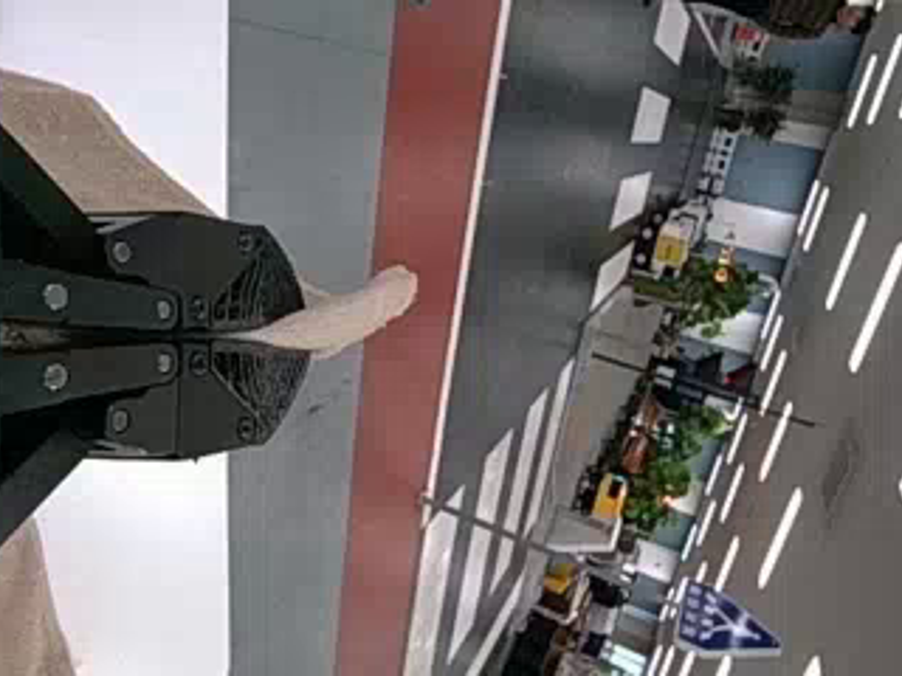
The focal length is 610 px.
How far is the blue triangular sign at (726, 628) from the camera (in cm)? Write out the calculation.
Actual span ≈ 48.2 cm
Endpoints: (681, 613), (780, 646)
Span in pixels = √((780 - 681)² + (646 - 613)²) = 104 px
Depth = focal length · actual span / span in pixels = 610 · 48.2 / 104 = 282.7 cm
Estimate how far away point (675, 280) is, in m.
8.84
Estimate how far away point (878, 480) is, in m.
4.36
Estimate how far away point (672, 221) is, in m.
8.89
